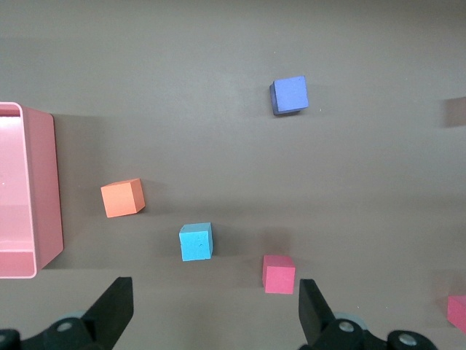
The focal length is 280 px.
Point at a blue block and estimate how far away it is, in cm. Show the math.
Pixel: (288, 92)
Endpoints: (286, 78), (291, 112)
Apparent size = √((291 − 286)² + (112 − 78)²) = 34 px
Real size ≈ 6.3 cm
Distance from the camera = focal length × real size ÷ apparent size = 280 × 6.3 ÷ 34 = 51.9 cm
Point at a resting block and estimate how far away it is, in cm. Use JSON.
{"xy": [453, 306], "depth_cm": 64.4}
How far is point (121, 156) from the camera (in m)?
0.60
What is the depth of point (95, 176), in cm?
60.5
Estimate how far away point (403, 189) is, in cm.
61.9
